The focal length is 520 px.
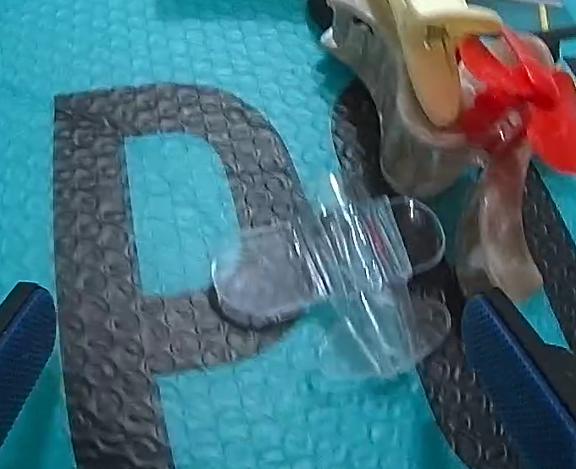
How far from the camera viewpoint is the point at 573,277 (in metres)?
0.17

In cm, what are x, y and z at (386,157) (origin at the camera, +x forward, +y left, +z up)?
(16.9, -3.3, 2.5)

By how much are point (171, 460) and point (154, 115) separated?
113 mm

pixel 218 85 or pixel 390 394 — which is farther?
pixel 218 85

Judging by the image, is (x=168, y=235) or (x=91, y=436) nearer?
(x=91, y=436)

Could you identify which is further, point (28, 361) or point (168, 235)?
point (168, 235)

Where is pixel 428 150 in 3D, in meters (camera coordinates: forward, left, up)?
(0.148, -0.041, 0.024)

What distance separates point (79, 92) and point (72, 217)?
0.05 metres

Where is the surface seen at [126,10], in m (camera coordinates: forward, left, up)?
(0.194, 0.067, 0.092)

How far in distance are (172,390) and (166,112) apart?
0.10m

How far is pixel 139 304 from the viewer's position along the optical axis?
0.14 m

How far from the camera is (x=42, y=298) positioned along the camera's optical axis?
0.11 meters

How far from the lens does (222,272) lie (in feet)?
0.49

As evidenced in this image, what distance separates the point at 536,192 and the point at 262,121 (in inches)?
4.31

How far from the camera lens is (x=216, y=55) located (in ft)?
0.62

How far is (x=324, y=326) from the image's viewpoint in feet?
0.48

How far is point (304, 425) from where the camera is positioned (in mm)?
132

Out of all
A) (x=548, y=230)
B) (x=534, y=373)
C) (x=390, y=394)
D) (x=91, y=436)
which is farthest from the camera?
(x=548, y=230)

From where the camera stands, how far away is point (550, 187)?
0.19 meters

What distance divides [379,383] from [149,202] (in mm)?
87

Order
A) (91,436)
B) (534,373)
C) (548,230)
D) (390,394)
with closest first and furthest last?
(534,373)
(91,436)
(390,394)
(548,230)

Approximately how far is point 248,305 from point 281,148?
0.192 feet

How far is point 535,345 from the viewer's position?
0.09 metres
